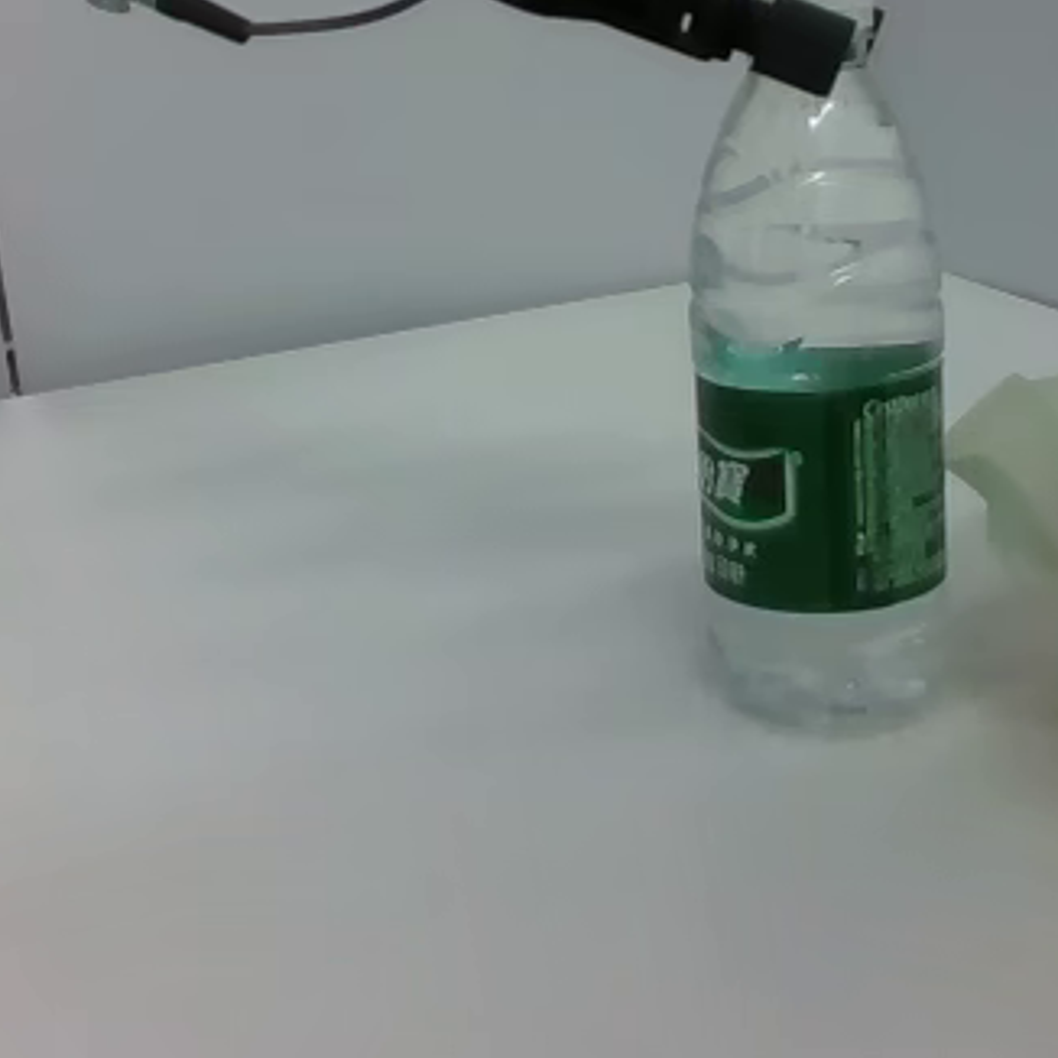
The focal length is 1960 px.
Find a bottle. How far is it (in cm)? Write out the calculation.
Location: (819, 309)
Edge pixels: (696, 344), (942, 341)
Span in pixels = √((942 − 696)² + (344 − 341)²) = 246 px
Physical span ≈ 5.7 cm
Depth = focal length × physical span / span in pixels = 1960 × 5.7 / 246 = 45.4 cm
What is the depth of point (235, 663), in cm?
53.2
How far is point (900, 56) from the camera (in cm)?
90.9
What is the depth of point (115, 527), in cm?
64.2
